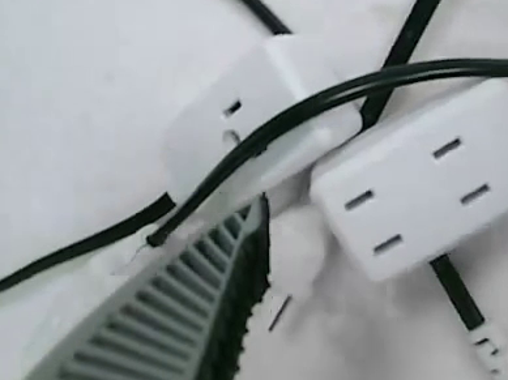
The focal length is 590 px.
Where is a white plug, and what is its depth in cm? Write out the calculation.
Position in the image: (428, 176)
Opposite edges: (409, 114), (483, 227)
Span in the image = √((483 - 409)² + (227 - 114)²) = 135 px
Actual span ≈ 3.1 cm
Depth = focal length × actual span / span in the image = 590 × 3.1 / 135 = 13.5 cm
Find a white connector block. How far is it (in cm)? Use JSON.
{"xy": [286, 69], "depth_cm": 15.2}
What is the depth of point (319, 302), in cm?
18.1
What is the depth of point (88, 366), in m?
0.082
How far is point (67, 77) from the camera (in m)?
0.204
